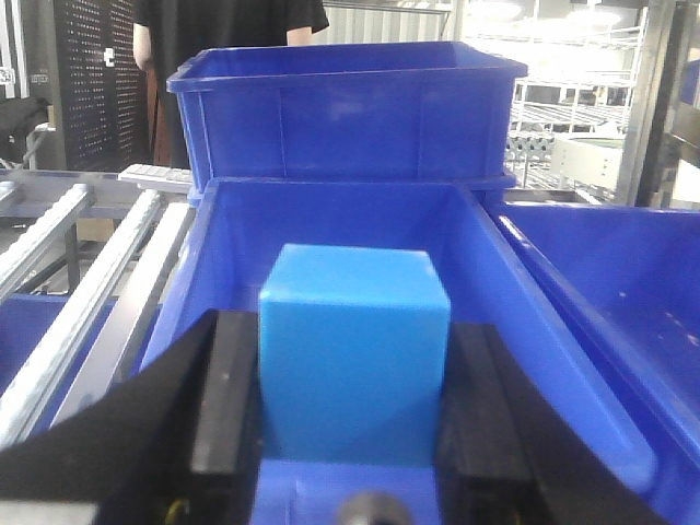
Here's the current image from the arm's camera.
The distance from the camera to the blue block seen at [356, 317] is 9.7 cm.
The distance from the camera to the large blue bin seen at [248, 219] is 72.1 cm.
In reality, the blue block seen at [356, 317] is 3.4 cm wide.
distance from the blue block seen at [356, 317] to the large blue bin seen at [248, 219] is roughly 63.6 cm
